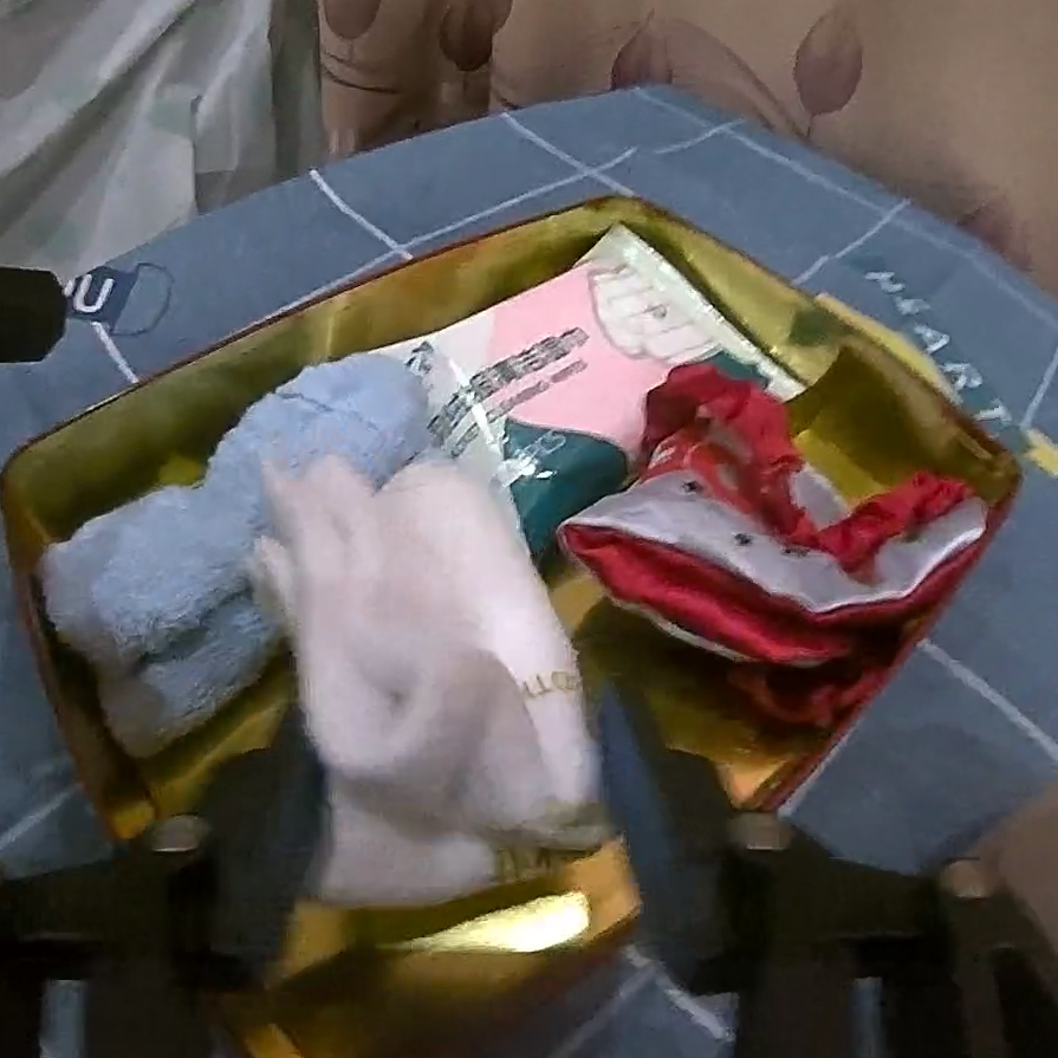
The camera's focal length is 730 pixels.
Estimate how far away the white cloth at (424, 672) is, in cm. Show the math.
True size ≈ 4.0 cm
Endpoints: (301, 696), (570, 645)
Size in pixels = √((570 − 301)² + (696 − 645)²) = 274 px
Distance from the camera = focal length × true size / size in pixels = 730 × 4.0 / 274 = 10.7 cm
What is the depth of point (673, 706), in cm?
17.4
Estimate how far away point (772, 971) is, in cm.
5.4
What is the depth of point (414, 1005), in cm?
12.9
